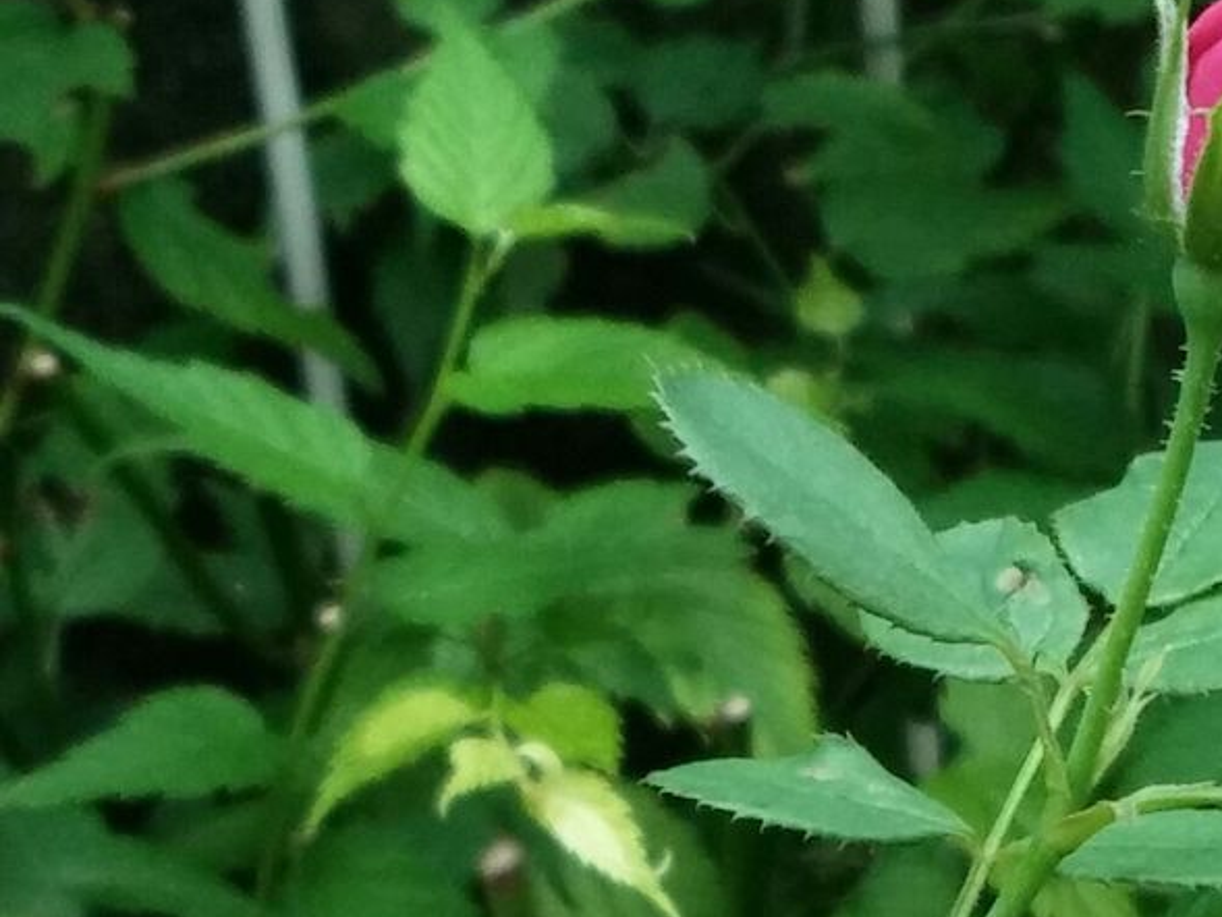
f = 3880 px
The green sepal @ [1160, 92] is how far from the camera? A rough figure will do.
38 centimeters
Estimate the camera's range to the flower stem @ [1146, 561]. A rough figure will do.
38 centimeters
